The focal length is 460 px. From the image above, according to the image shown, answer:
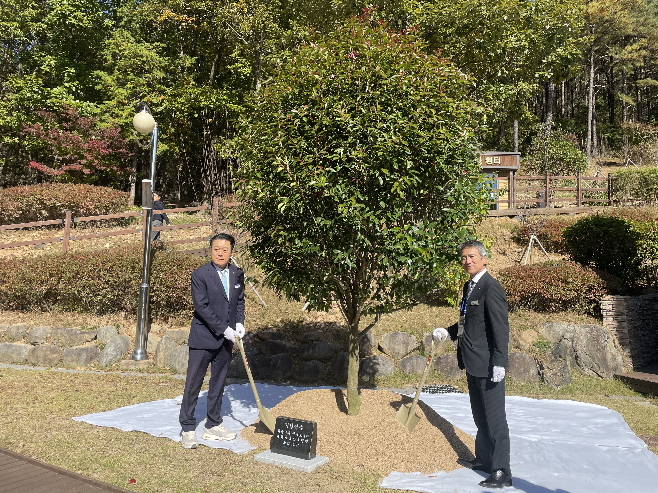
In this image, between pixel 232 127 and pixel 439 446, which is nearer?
pixel 439 446

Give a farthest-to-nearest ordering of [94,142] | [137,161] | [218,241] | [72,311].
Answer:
[137,161], [94,142], [72,311], [218,241]

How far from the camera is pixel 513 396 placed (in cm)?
650

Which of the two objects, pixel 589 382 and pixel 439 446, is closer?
pixel 439 446

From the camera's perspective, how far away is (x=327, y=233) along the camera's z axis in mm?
4324

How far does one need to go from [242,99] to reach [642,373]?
56.0 ft

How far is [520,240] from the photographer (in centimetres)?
1218

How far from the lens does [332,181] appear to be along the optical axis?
4121 millimetres

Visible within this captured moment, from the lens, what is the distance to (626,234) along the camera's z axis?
8.54 meters

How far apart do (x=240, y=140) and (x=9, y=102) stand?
18218mm

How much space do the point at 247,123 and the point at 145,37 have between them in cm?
2093

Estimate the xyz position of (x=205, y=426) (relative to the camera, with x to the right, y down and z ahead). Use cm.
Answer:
(-130, 188, 484)

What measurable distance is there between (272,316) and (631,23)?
35.3 m

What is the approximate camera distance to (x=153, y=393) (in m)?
6.60

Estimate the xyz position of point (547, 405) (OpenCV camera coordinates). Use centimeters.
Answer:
(280, 203, 590)

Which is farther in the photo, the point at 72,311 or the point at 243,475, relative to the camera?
the point at 72,311

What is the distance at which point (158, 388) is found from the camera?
6.90 m

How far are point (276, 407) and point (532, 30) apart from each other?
1073cm

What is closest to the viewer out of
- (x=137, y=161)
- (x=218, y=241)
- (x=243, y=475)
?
(x=243, y=475)

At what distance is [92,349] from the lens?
8.23 metres

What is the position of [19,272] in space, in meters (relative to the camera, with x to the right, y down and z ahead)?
(-6.08, 0.50, 9.06)

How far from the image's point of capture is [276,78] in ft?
15.3

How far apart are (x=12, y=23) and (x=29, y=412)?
678 inches
